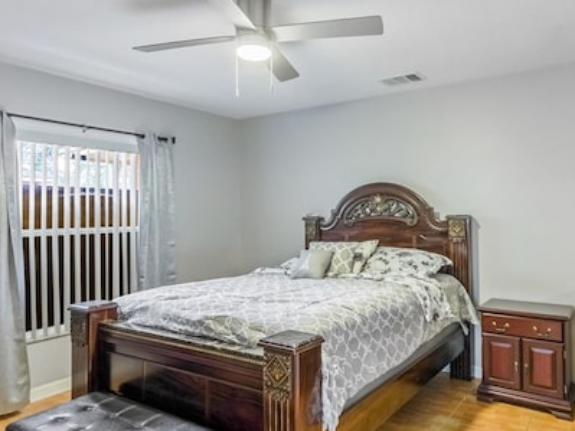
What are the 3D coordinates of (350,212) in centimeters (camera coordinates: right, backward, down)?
(64, -438, -3)

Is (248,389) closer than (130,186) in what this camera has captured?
Yes

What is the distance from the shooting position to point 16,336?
345cm

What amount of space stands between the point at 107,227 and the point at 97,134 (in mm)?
806

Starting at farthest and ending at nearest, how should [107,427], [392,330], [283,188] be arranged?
[283,188]
[392,330]
[107,427]

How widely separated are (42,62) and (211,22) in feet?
5.08

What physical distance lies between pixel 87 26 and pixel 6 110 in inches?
44.9

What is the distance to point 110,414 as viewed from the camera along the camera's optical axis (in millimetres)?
2201

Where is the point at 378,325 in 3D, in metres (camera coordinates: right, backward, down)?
(0.52, -2.47, 0.62)

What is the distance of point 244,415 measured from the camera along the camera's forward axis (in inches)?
77.8

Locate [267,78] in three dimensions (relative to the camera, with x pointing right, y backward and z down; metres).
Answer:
(-0.15, -3.84, -1.15)

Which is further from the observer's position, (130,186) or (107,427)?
(130,186)

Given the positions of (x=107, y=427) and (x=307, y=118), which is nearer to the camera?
(x=107, y=427)

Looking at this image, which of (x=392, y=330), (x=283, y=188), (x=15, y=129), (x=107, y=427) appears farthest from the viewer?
(x=283, y=188)

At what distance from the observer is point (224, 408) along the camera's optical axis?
2.06 metres

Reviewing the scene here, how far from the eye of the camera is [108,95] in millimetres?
4163

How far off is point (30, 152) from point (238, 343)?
2612 mm

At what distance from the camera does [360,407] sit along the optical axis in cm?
225

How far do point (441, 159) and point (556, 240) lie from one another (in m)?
1.18

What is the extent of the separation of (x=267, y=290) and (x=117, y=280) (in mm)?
1766

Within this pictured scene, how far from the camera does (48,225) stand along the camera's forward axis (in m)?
3.79

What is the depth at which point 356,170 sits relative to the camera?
445 cm

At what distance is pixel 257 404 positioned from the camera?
6.33 ft
